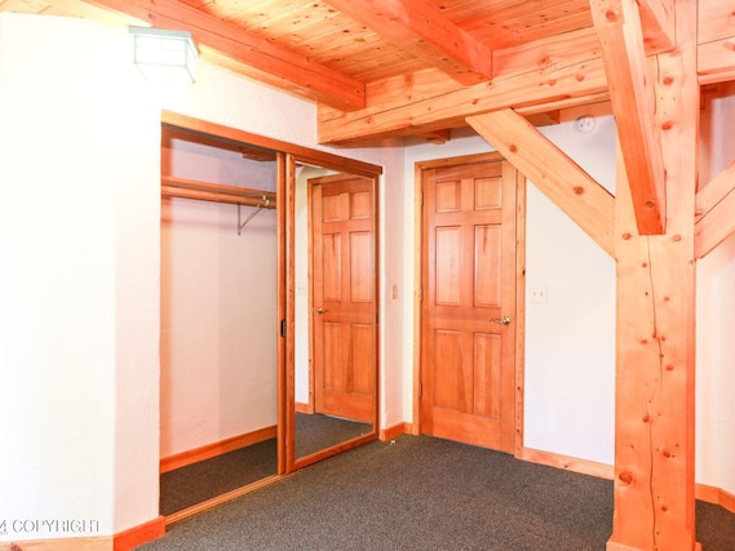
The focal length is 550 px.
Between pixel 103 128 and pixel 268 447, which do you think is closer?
pixel 103 128

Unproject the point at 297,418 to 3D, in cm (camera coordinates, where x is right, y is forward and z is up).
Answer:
(-46, 360, -94)

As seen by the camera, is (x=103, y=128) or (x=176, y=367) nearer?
(x=103, y=128)

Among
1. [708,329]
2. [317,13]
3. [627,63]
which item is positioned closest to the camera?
[627,63]

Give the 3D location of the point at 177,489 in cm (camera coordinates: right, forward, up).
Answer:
(-108, 313, -122)

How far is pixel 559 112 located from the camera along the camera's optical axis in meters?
3.44

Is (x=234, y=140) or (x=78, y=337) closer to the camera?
(x=78, y=337)

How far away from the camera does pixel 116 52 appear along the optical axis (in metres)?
2.48

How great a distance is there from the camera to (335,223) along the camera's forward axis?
12.9ft

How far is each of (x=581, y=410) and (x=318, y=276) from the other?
6.42ft

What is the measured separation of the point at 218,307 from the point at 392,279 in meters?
1.28

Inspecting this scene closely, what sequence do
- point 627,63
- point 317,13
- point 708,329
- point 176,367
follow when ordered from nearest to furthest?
point 627,63
point 317,13
point 708,329
point 176,367

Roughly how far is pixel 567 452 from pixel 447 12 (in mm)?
2676

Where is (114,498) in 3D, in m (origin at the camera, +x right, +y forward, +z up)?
(-1.13, 2.44, -0.99)

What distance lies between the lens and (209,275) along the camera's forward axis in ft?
12.2

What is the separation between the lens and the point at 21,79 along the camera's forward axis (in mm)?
2413

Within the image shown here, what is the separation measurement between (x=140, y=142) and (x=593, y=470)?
3.14 meters

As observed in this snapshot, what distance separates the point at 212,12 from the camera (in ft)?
7.88

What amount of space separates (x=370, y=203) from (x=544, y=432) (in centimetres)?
198

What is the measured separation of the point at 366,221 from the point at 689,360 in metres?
2.35

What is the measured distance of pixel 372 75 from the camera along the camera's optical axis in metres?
3.15

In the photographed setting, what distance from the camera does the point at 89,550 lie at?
240 cm

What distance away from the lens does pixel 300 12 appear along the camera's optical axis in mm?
2367
